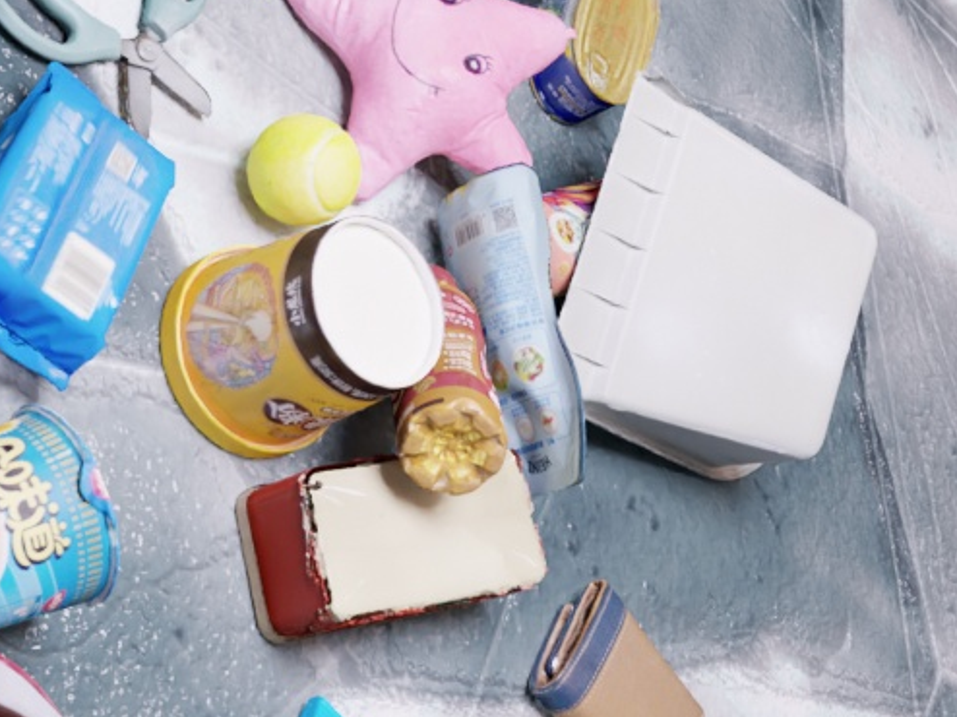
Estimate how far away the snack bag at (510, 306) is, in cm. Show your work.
Opposite edges: (480, 175), (542, 495)
Physical size: about 19.3 cm
Apparent size = sqrt((542 - 480)^2 + (495 - 175)^2) = 326 px
Focal length: about 1780 px
Distance from the camera = focal length * physical size / apparent size = 1780 * 19.3 / 326 = 105.4 cm
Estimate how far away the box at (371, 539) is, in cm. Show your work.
Opposite edges: (245, 569), (534, 508)
Physical size: about 16.1 cm
Apparent size = sqrt((534 - 245)^2 + (569 - 508)^2) = 295 px
Distance from the camera = focal length * physical size / apparent size = 1780 * 16.1 / 295 = 97.1 cm
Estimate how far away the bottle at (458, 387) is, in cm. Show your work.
Opposite edges: (432, 268), (482, 485)
Physical size: about 12.4 cm
Apparent size = sqrt((482 - 432)^2 + (485 - 268)^2) = 223 px
Distance from the camera = focal length * physical size / apparent size = 1780 * 12.4 / 223 = 99.0 cm
